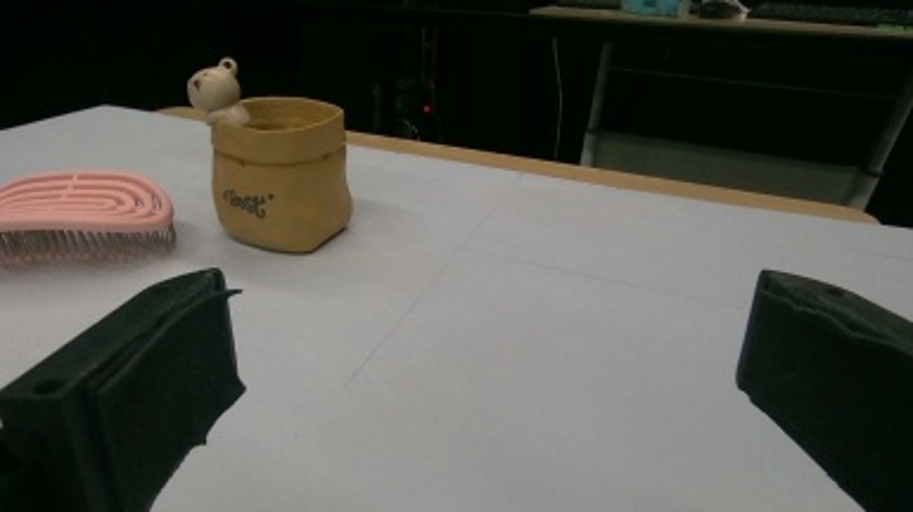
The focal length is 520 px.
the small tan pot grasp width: 7.5 cm.
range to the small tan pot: 28.4 cm.
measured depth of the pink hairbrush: 28.6 cm.
